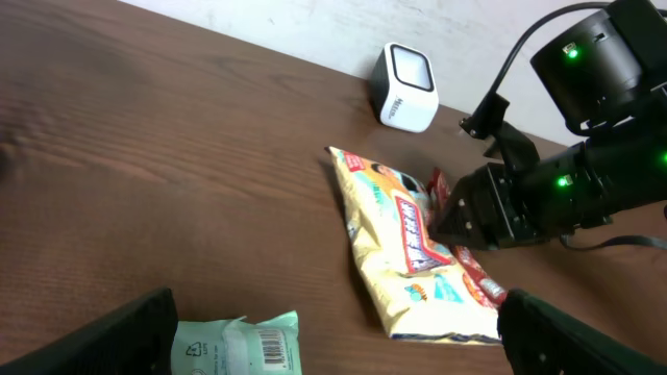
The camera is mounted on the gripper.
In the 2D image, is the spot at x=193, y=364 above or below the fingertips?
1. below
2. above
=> 1
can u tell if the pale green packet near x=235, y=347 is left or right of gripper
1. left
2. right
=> 1
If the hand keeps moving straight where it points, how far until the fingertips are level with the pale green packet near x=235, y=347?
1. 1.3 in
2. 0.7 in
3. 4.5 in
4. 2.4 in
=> 4
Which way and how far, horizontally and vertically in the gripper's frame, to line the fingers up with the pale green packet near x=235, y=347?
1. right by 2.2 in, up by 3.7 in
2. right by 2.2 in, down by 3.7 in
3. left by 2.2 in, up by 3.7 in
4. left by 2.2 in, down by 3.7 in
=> 4
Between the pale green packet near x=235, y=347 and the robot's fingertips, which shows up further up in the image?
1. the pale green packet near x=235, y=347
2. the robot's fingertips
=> 2
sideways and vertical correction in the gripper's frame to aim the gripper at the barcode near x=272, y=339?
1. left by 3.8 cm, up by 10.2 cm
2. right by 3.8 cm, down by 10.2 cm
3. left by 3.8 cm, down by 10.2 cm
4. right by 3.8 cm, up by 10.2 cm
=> 3
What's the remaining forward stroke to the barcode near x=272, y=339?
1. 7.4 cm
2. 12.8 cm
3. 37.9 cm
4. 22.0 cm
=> 1
